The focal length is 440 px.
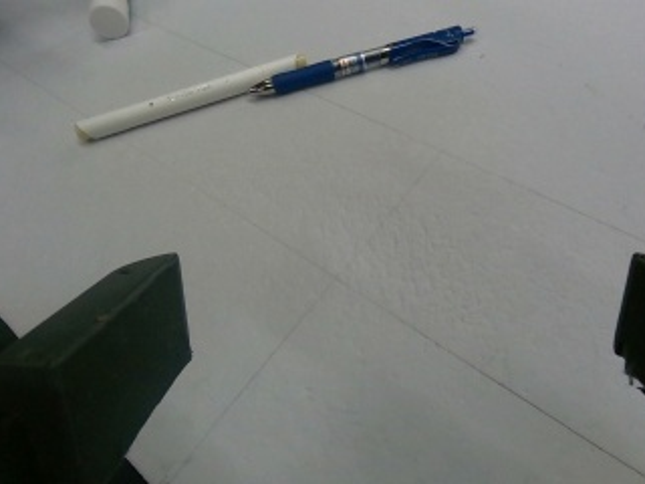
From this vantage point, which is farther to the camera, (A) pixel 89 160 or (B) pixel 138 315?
(A) pixel 89 160

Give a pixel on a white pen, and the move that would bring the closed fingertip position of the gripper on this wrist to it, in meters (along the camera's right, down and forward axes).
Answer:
(184, 95), offset (-0.105, -0.100, 0.172)

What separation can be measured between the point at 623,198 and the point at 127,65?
326mm

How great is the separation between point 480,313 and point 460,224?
4.6 centimetres

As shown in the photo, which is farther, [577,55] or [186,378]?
[577,55]

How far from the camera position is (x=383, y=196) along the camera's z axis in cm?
22.1

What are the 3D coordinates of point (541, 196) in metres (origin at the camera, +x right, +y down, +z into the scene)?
(0.107, -0.022, 0.205)

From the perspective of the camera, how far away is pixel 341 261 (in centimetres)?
20.6

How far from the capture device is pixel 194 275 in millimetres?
217

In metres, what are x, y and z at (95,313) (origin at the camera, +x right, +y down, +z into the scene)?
(-0.034, 0.011, 0.069)

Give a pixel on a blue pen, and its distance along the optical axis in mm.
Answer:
(367, 61), 271 mm

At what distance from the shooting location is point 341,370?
0.18 meters

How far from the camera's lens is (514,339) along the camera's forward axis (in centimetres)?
17.2

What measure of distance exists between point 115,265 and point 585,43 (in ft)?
0.98

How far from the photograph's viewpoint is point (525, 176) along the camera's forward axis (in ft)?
0.70

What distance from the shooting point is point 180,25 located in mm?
340

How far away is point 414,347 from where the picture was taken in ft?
0.58

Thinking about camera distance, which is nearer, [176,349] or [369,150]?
[176,349]

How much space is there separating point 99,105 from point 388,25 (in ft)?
0.66
